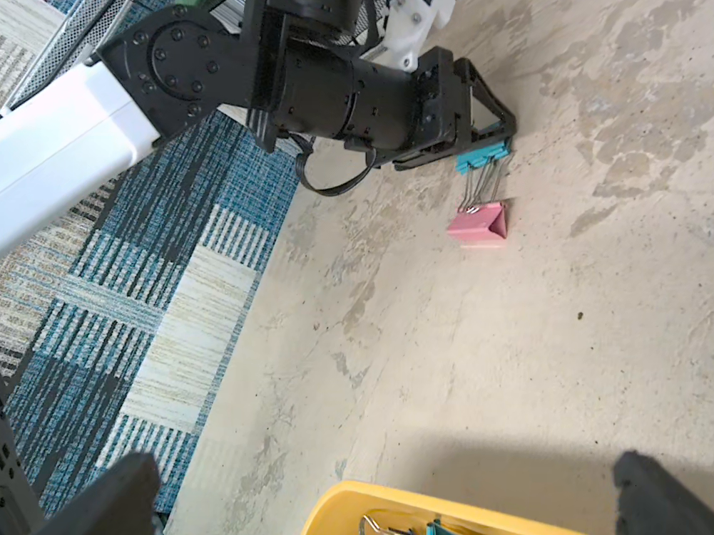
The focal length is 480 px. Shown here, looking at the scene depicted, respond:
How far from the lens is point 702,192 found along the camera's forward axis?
0.824 ft

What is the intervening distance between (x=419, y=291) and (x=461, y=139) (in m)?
0.137

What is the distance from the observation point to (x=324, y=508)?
0.326 m

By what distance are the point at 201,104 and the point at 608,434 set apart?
285 millimetres

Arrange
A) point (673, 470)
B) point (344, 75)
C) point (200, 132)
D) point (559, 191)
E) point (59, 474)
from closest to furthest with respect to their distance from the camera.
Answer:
1. point (673, 470)
2. point (344, 75)
3. point (559, 191)
4. point (59, 474)
5. point (200, 132)

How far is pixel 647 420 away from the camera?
23.9cm

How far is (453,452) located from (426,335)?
93 millimetres

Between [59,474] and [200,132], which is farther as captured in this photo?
[200,132]

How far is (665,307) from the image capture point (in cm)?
24.8

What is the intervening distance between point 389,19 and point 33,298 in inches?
24.62

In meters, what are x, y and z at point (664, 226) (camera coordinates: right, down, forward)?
(0.176, -0.023, 0.263)

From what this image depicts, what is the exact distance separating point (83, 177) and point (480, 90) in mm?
275

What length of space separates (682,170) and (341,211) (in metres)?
0.426

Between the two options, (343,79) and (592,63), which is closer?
(343,79)

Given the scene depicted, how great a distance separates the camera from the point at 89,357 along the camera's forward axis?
2.417 feet

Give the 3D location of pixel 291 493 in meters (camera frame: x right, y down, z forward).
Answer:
(-0.060, 0.197, 0.487)

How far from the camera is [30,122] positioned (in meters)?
0.265

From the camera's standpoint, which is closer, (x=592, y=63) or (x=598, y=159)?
(x=598, y=159)

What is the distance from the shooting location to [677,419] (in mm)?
228

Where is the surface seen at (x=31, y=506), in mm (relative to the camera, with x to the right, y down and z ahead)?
(-217, 147, 355)

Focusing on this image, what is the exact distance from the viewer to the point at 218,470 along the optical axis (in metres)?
0.642

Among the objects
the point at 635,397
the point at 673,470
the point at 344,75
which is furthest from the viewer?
the point at 344,75

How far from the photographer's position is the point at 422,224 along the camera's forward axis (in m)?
0.468
